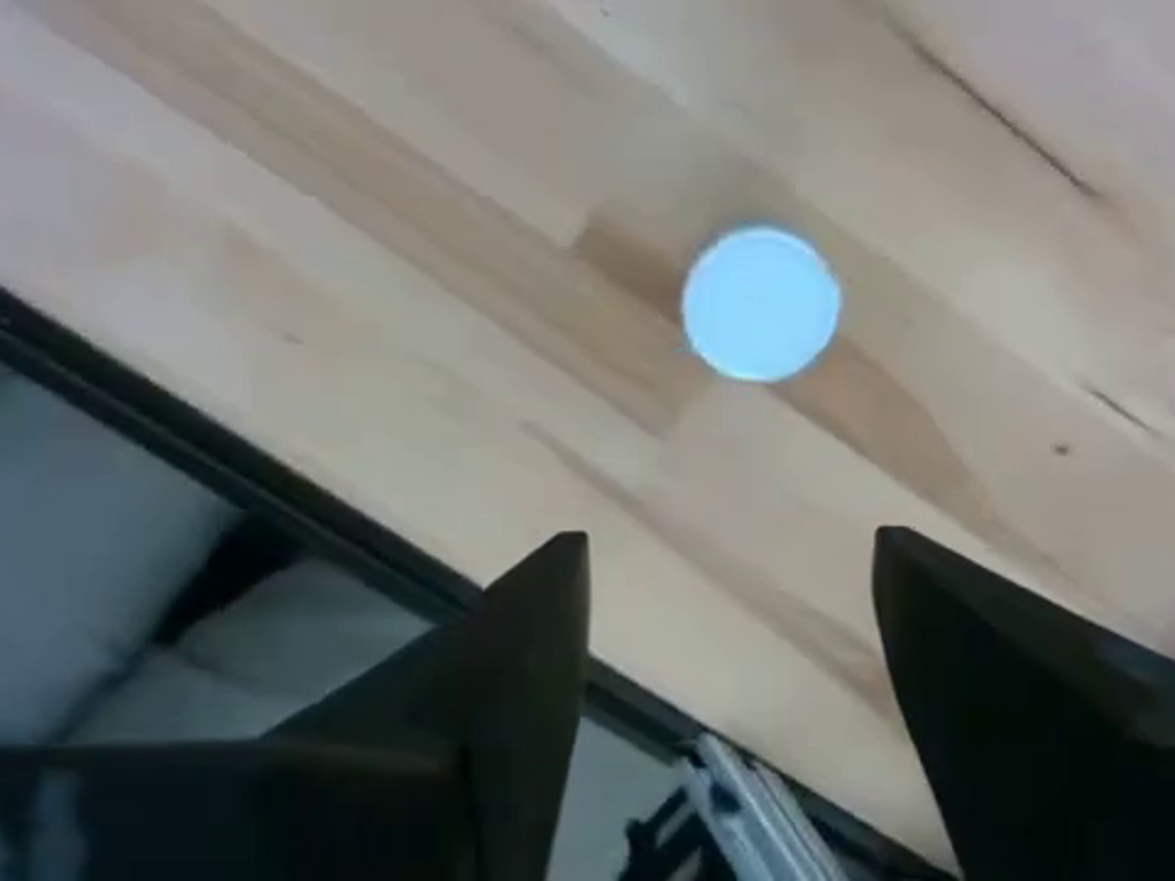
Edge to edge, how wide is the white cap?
0.026m.

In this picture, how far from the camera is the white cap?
0.140m.

